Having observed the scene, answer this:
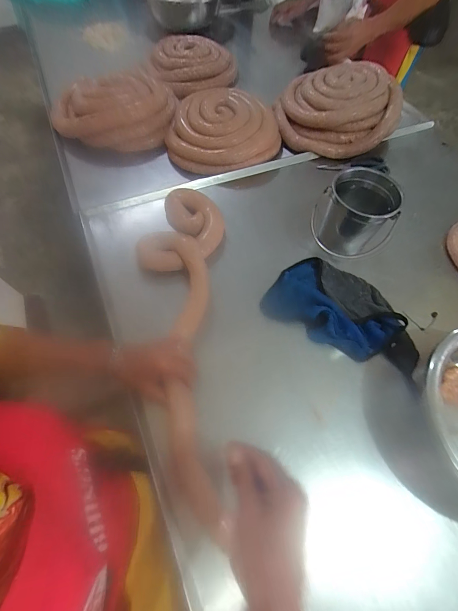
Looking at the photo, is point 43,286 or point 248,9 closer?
point 248,9

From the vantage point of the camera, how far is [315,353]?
53.9cm

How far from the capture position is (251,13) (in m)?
1.241

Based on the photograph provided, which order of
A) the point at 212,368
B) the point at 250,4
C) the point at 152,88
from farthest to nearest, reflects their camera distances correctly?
the point at 250,4 > the point at 152,88 > the point at 212,368

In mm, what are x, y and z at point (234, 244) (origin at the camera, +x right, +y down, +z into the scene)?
(16, -166, 771)

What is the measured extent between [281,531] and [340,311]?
0.389 m

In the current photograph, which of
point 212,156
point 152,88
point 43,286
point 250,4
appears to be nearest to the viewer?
point 212,156

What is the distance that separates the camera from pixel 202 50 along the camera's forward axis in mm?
991

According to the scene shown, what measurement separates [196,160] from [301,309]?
0.489 m

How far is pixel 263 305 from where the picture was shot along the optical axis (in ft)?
1.914

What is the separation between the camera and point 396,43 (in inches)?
38.91

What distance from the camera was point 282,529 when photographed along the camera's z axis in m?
0.244

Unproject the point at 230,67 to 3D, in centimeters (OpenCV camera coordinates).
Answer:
(0.4, -76.4, 91.6)

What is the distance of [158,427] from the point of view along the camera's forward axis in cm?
43.3

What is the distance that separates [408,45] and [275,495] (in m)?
1.483

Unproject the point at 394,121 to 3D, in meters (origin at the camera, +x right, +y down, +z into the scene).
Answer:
(0.435, -0.485, 0.751)

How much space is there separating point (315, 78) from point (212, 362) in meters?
0.828

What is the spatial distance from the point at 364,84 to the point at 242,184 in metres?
0.419

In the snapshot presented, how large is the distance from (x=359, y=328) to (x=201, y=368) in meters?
0.322

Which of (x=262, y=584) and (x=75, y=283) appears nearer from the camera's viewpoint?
(x=262, y=584)

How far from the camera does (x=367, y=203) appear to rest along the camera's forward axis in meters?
0.598

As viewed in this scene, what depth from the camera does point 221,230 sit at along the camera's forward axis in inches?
24.92

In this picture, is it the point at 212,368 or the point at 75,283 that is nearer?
the point at 212,368
